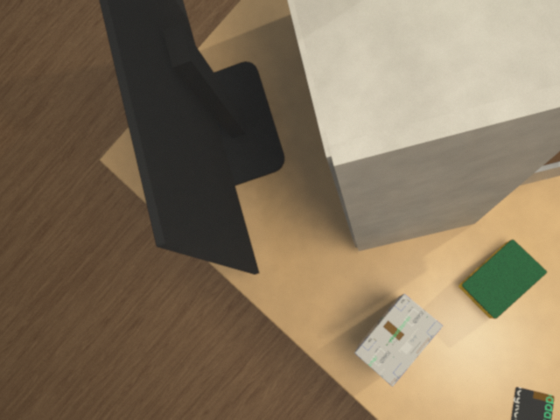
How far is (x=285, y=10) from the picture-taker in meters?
0.926

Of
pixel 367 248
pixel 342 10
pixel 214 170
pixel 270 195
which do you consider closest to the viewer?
pixel 342 10

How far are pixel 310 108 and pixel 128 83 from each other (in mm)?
475

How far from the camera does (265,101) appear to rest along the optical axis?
2.911 ft

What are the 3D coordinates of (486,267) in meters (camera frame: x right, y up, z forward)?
(0.307, -0.085, 0.738)

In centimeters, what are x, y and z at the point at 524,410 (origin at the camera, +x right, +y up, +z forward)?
(35.8, -29.4, 72.6)

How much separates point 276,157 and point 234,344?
0.994m

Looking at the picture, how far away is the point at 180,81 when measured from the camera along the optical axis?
0.649m

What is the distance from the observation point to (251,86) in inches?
35.37

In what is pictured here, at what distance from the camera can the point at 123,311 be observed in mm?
1777

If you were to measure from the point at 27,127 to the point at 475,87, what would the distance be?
6.705 ft

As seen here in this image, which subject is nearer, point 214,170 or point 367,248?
point 214,170

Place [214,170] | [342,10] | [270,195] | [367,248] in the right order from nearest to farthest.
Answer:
[342,10], [214,170], [367,248], [270,195]

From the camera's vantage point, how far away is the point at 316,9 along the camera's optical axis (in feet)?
1.161

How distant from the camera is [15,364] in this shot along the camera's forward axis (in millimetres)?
1815

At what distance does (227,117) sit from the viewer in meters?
0.801

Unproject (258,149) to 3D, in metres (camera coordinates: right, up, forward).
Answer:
(-0.037, 0.107, 0.872)

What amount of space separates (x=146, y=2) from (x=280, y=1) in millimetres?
386

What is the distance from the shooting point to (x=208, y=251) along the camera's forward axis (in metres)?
0.524

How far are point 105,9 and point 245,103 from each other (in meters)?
0.440

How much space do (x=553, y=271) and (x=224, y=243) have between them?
512mm

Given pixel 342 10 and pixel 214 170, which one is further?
pixel 214 170
